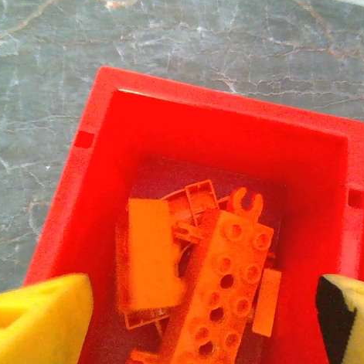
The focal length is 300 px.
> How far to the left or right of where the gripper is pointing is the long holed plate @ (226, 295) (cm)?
Roughly 1.2 centimetres to the right.
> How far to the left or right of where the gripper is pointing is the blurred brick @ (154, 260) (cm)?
Roughly 2.1 centimetres to the left.
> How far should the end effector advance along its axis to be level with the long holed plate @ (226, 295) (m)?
Approximately 0.030 metres.
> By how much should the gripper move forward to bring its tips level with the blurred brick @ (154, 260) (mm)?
41 millimetres more.
